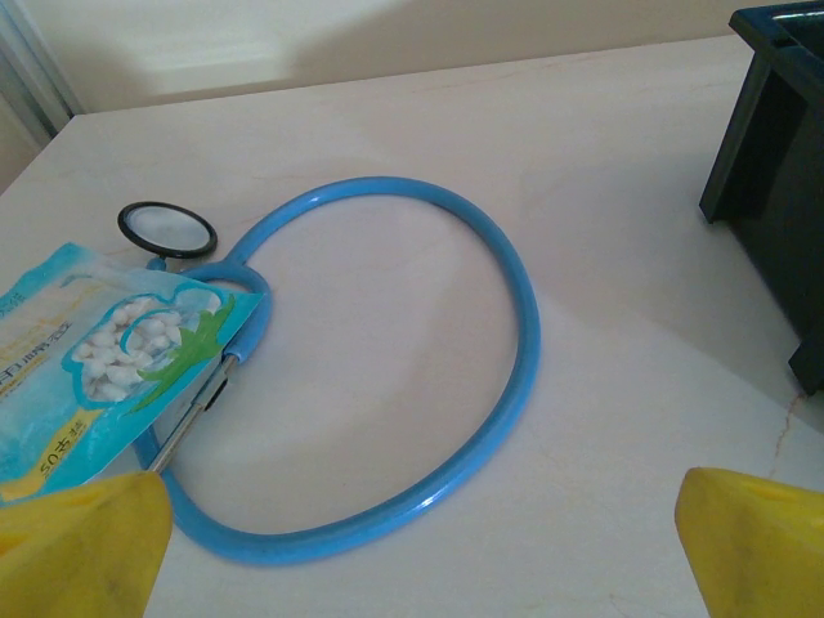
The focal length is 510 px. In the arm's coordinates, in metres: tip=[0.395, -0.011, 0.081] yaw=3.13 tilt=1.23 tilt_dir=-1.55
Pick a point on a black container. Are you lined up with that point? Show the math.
Black container: at (774, 193)
Where the gripper would land, going straight down: (444, 600)
Error right in the picture ~ 0.135 m
Error up in the picture ~ 0.125 m
Picture right, in the arm's axes = (cos(yaw), sin(yaw)) = (cos(3.13), sin(3.13)) = (-1.000, 0.012)
Picture up, in the arm's axes = (-sin(yaw), cos(yaw)) = (-0.012, -1.000)
Move = error right * picture right + error up * picture up = 0.135 * (-1.000, 0.012) + 0.125 * (-0.012, -1.000) = (-0.137, -0.123) m
Goal = tip + move = (0.395, -0.011) + (-0.137, -0.123) = (0.258, -0.134) m
Length of the move = sqrt((-0.137)**2 + (-0.123)**2) = 0.184 m
Lined up (within 0.02 m)? 0.184 >= 0.02, so no
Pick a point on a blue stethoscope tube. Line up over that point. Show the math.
Blue stethoscope tube: at (528, 349)
Where the gripper would land, going straight down: (444, 600)
Error right in the picture ~ 0.036 m
Error up in the picture ~ 0.080 m
Picture right, in the arm's axes = (cos(yaw), sin(yaw)) = (cos(3.13), sin(3.13)) = (-1.000, 0.012)
Picture up, in the arm's axes = (-sin(yaw), cos(yaw)) = (-0.012, -1.000)
Move = error right * picture right + error up * picture up = 0.036 * (-1.000, 0.012) + 0.080 * (-0.012, -1.000) = (-0.037, -0.080) m
Goal = tip + move = (0.395, -0.011) + (-0.037, -0.080) = (0.358, -0.091) m
Length of the move = sqrt((-0.037)**2 + (-0.080)**2) = 0.088 m
Lined up to begin with (within 0.02 m)? 0.088 >= 0.02, so no
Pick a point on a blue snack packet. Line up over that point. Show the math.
Blue snack packet: at (103, 349)
Where the gripper would land, going straight down: (444, 600)
Error right in the picture ~ -0.114 m
Error up in the picture ~ 0.073 m
Picture right, in the arm's axes = (cos(yaw), sin(yaw)) = (cos(3.13), sin(3.13)) = (-1.000, 0.012)
Picture up, in the arm's axes = (-sin(yaw), cos(yaw)) = (-0.012, -1.000)
Move = error right * picture right + error up * picture up = -0.114 * (-1.000, 0.012) + 0.073 * (-0.012, -1.000) = (0.113, -0.074) m
Goal = tip + move = (0.395, -0.011) + (0.113, -0.074) = (0.508, -0.085) m
Length of the move = sqrt(0.113**2 + (-0.074)**2) = 0.135 m
Lined up to begin with (within 0.02 m)? 0.135 >= 0.02, so no
